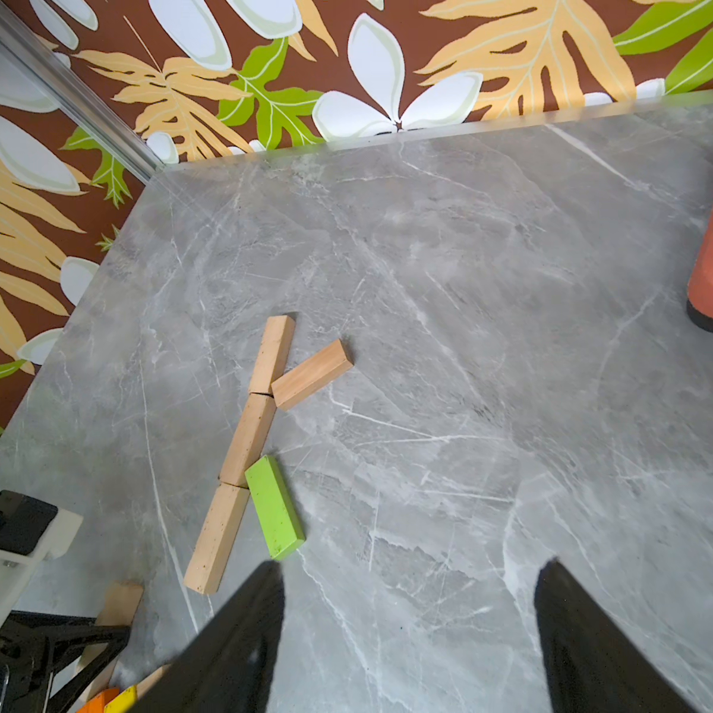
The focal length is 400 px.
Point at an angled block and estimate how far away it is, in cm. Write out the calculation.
Location: (312, 373)
Edges: (274, 399), (347, 352)
Span in pixels = √((347 − 274)² + (399 − 352)²) = 87 px
Physical span ≈ 7.8 cm
Distance = focal length × physical span / span in pixels = 400 × 7.8 / 87 = 35.9 cm
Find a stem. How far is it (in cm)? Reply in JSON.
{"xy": [249, 438], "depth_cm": 35.0}
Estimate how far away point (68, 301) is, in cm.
62.0
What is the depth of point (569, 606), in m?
0.078
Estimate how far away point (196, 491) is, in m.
0.368
